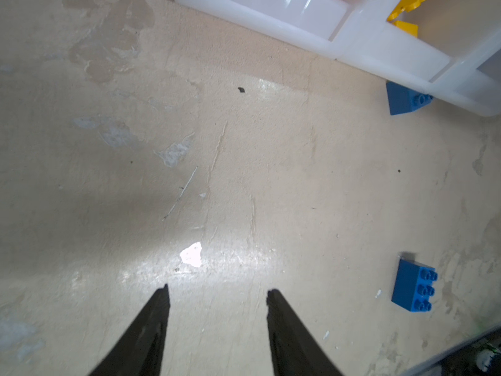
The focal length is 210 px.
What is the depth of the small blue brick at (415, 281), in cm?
21.0
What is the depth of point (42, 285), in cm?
12.3
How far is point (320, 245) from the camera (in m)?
0.198
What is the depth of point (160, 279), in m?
0.147
